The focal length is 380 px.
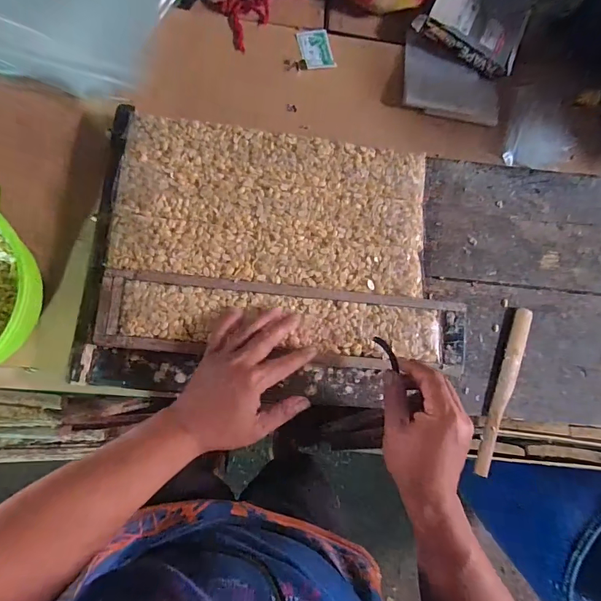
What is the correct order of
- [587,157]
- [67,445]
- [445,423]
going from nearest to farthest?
[445,423], [67,445], [587,157]

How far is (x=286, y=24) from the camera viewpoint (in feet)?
1.89

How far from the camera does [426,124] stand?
1.884 ft

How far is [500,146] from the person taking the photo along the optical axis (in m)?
0.59

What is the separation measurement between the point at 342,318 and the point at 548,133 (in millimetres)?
462

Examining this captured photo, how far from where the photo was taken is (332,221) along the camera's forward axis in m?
0.48

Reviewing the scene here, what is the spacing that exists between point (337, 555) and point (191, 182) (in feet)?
1.73

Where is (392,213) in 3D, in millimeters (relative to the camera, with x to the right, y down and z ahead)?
(115, -109, 492)

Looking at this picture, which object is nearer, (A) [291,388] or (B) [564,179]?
(A) [291,388]

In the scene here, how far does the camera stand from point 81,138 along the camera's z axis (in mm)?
490

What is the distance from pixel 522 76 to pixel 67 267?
0.71 meters

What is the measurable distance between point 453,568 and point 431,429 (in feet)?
0.37

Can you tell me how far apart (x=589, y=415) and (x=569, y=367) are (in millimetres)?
67

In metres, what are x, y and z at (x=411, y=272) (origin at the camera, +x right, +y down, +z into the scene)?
(0.136, -0.033, 0.479)

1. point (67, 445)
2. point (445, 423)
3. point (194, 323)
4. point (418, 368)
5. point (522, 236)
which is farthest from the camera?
point (522, 236)

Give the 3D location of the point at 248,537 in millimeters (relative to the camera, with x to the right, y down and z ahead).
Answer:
(-49, 223, 354)

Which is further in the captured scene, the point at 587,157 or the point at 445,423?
the point at 587,157

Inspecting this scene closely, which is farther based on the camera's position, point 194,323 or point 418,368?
point 194,323

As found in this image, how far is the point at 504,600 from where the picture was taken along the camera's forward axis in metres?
0.33

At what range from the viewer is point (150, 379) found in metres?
0.45

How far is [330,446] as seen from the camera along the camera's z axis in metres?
1.24

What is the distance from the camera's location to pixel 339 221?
1.569 ft

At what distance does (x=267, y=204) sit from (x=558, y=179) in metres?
0.42
